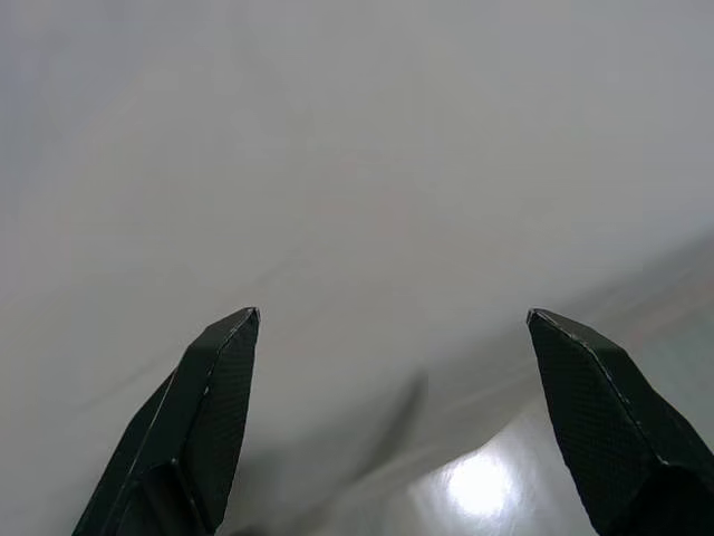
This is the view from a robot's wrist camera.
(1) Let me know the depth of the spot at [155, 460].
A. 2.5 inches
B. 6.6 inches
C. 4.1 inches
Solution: A
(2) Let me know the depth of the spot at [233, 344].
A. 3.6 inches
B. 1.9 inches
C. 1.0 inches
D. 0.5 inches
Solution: A
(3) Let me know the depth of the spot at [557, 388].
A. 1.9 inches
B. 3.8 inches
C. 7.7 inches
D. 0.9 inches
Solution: B
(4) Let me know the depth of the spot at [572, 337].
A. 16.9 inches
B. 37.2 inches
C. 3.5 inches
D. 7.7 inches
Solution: C
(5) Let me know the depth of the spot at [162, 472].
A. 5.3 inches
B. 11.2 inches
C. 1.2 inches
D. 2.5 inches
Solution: D
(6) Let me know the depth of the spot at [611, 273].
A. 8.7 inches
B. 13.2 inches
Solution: A
